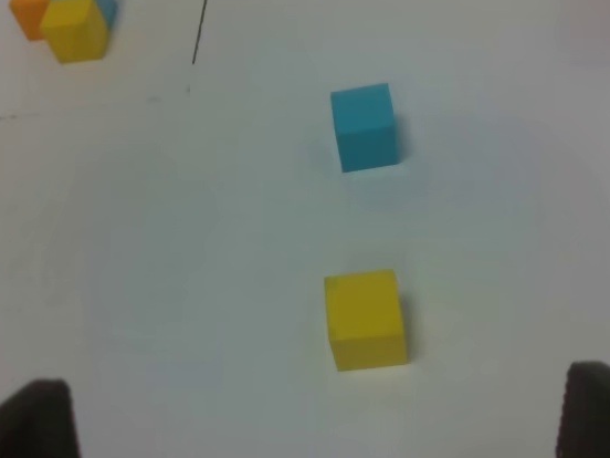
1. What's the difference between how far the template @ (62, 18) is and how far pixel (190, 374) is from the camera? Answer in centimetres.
16.1 cm
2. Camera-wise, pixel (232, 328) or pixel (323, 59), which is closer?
Pixel (232, 328)
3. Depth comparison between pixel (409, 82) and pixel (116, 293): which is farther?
Pixel (409, 82)
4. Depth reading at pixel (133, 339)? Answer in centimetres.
39.5 cm
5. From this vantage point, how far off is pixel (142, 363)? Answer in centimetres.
38.4 cm
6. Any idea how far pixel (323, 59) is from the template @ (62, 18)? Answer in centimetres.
21.2 cm
